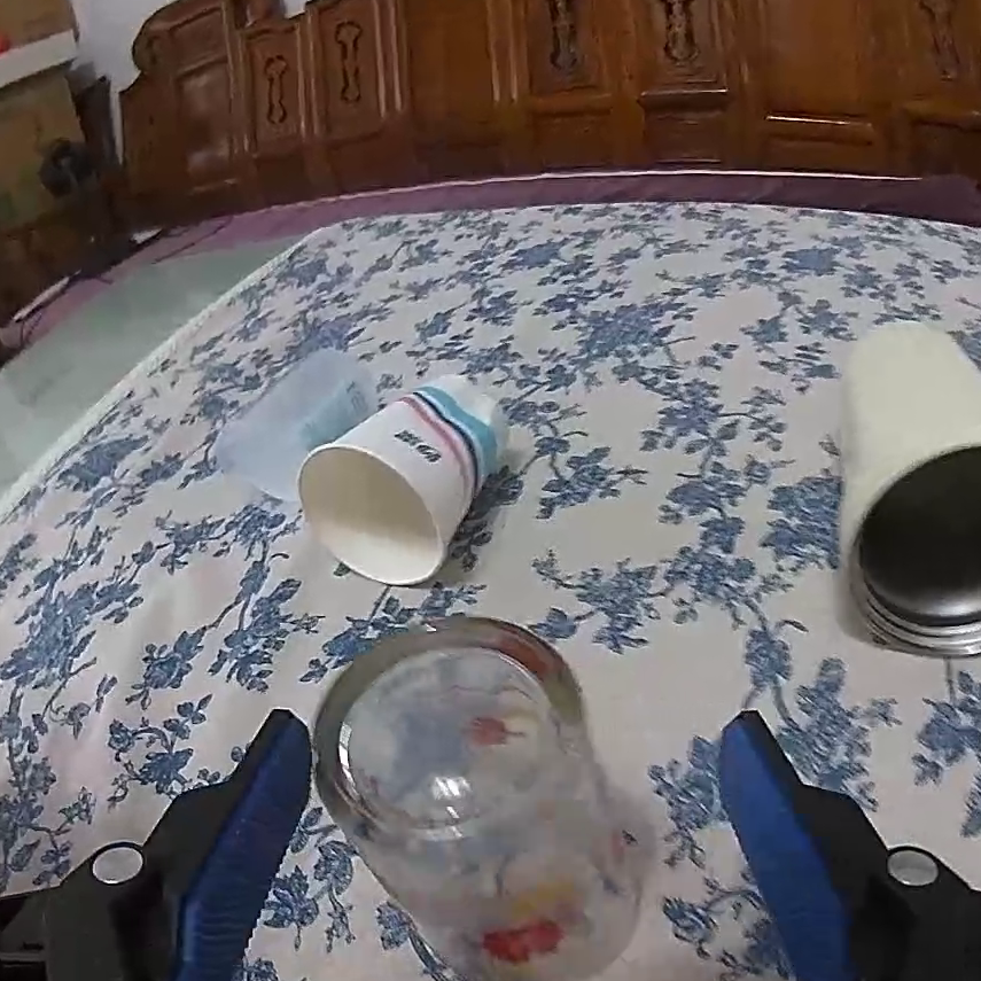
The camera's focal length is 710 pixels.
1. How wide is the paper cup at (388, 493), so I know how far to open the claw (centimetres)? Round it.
About 6 centimetres.
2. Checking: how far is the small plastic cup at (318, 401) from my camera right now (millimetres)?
About 346 millimetres.
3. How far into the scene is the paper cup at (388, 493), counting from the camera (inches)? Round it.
About 11 inches.
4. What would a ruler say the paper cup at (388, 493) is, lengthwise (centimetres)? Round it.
About 10 centimetres.
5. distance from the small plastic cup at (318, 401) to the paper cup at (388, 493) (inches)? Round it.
About 4 inches.
